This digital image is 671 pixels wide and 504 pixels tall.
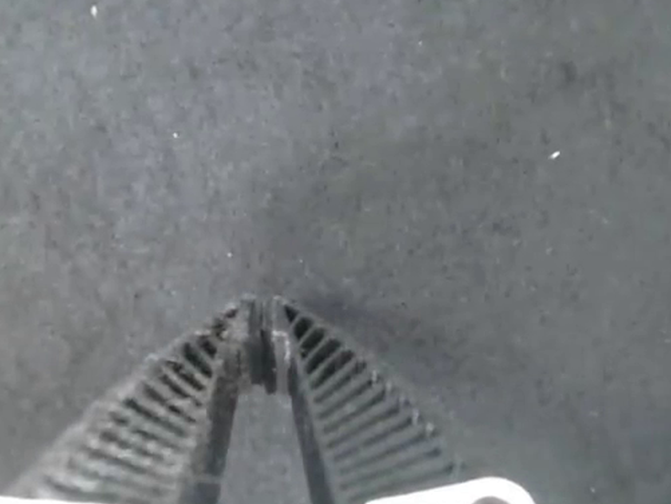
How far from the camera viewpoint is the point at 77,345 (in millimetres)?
131

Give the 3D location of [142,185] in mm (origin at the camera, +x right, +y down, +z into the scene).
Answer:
(-42, -14, 129)

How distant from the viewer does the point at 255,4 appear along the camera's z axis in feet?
0.41

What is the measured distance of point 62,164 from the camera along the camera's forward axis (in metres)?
0.13

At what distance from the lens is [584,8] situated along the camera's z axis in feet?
0.42

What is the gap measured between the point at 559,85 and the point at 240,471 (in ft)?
0.35

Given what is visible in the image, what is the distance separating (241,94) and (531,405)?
9.1 centimetres

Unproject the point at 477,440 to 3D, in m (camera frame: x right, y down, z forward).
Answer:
(0.030, 0.040, 0.134)

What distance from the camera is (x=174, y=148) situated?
0.13m

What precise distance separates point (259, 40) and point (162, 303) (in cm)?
6.0

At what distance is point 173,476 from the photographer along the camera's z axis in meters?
0.08

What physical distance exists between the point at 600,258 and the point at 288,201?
0.220ft

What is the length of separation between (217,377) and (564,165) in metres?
0.08

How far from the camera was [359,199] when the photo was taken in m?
0.13

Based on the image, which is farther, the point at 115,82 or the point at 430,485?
the point at 115,82

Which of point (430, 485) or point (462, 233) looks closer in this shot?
point (430, 485)

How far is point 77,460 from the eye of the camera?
0.272 ft

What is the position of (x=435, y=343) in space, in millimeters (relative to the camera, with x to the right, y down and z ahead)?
(21, 20, 132)

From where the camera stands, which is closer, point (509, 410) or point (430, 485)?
point (430, 485)

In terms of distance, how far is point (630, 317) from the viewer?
13.3 centimetres

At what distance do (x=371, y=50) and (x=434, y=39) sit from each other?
1.3 cm
